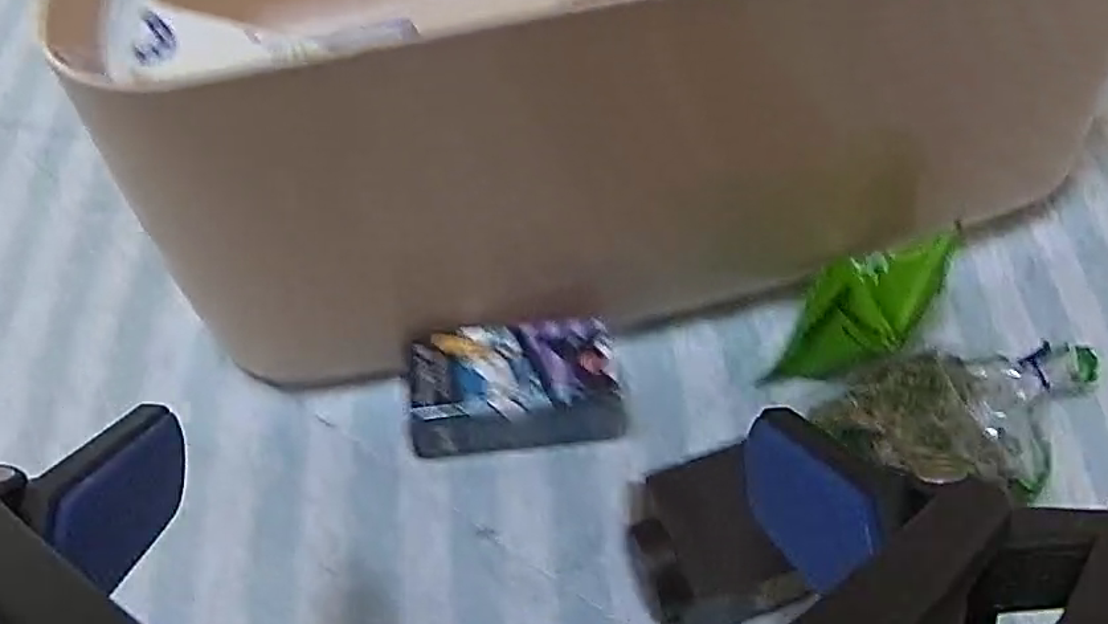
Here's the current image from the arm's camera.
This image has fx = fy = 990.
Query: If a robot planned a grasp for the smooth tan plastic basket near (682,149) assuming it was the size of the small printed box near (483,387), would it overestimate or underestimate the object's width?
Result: underestimate
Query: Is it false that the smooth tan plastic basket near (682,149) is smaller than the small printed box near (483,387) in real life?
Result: yes
